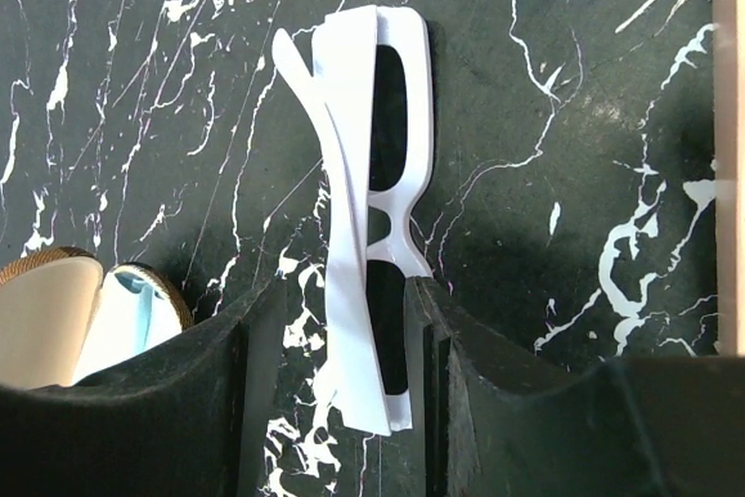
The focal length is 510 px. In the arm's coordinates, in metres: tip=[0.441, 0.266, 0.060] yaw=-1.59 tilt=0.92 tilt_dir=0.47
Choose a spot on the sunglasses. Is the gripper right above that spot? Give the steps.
Sunglasses: pixel (348, 209)
Where the gripper would land: (372, 273)
Gap right in the picture ≈ -0.007 m
Gap up in the picture ≈ 0.021 m
Picture right, in the arm's axes = (cos(yaw), sin(yaw)) = (cos(-1.59), sin(-1.59)) = (-0.019, -1.000)
Picture up, in the arm's axes = (-sin(yaw), cos(yaw)) = (1.000, -0.019)
Move = gap right × picture right + gap up × picture up = -0.007 × (-0.019, -1.000) + 0.021 × (1.000, -0.019) = (0.021, 0.007) m
New position = tip + move = (0.441, 0.266) + (0.021, 0.007) = (0.462, 0.273) m
Distance to move = √(0.021² + 0.007²) = 0.022 m
Lined up (within 0.02 m)? 0.022 ≥ 0.02, so no
